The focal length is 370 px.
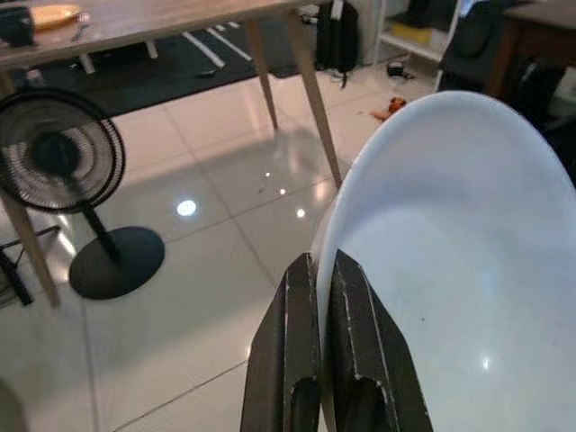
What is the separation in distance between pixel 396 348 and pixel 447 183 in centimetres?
8.6

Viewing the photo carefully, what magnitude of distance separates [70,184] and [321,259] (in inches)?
39.27

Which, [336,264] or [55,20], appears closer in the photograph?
[336,264]

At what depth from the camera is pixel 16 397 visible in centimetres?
91.0

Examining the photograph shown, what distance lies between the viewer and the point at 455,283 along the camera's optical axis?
141 mm

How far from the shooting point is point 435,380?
129 mm

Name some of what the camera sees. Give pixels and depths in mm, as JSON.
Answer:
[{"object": "standing fan", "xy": [56, 157], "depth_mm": 892}, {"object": "yellow plate", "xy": [50, 15], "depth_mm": 871}]

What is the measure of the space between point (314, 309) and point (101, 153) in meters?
1.009

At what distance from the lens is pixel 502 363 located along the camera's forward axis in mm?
136

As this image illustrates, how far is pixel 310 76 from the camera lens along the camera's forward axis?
1.107 m

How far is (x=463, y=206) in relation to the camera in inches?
5.67

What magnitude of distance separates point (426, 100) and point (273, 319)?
3.09 inches

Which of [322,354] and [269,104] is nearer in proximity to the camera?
[322,354]

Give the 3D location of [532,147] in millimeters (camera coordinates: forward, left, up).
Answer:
(135, -89, 25)

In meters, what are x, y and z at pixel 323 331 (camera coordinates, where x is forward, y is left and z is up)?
(0.080, -0.007, -0.026)

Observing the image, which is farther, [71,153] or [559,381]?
[71,153]

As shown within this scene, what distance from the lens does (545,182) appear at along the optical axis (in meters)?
0.139

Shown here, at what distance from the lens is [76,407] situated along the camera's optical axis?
0.880 metres
